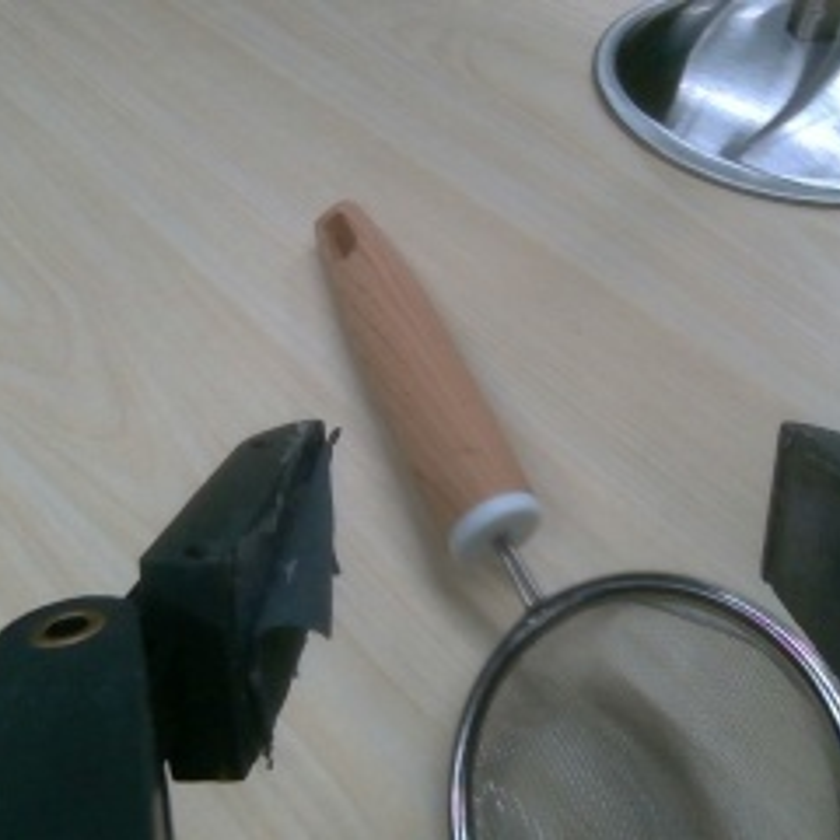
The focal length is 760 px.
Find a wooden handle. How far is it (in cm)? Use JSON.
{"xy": [425, 379], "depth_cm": 17.5}
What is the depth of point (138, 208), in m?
0.24
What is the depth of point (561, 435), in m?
0.19
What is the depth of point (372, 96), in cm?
27.5
